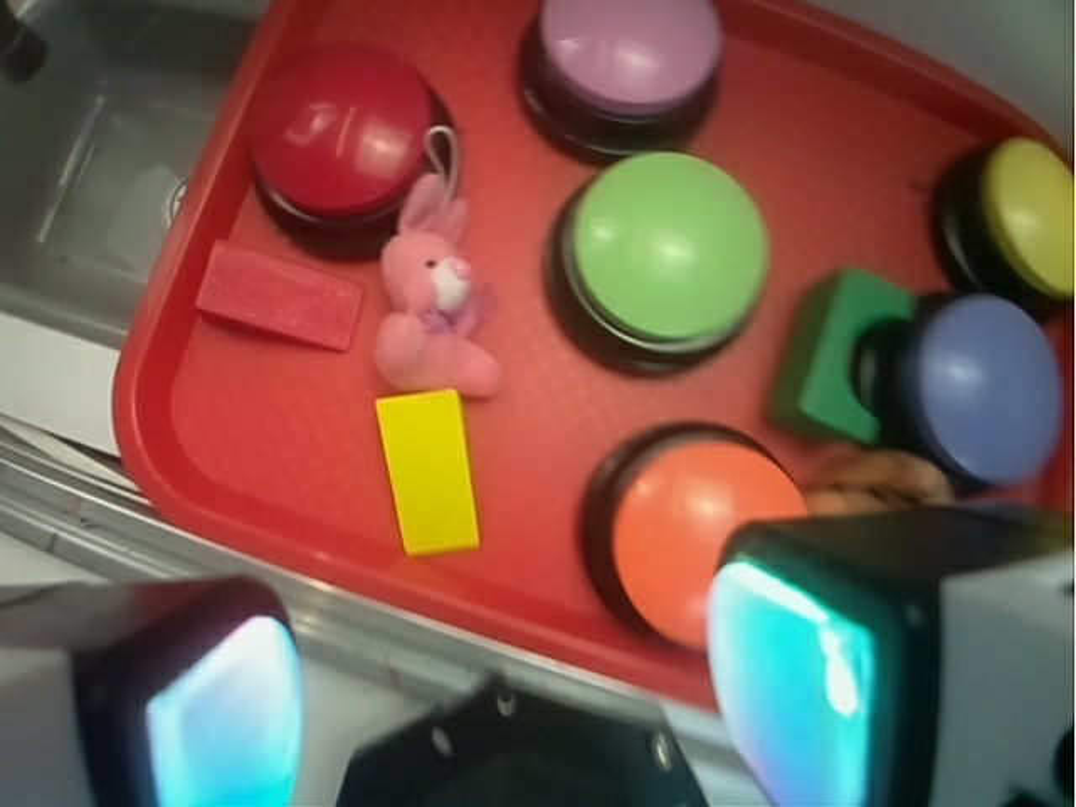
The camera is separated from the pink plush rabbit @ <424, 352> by 8 inches.
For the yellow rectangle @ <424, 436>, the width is 1 inch.
